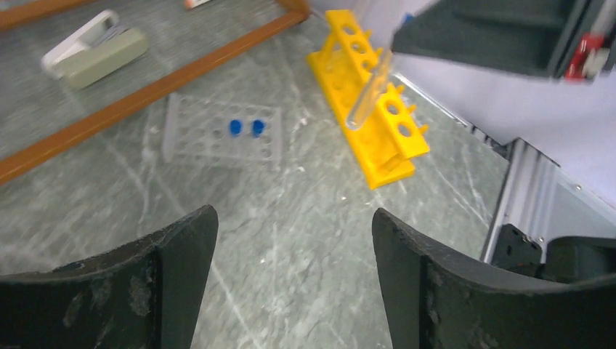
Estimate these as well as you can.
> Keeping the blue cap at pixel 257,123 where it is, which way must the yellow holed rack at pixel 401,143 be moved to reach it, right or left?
left
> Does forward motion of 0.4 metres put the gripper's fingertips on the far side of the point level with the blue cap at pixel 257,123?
yes
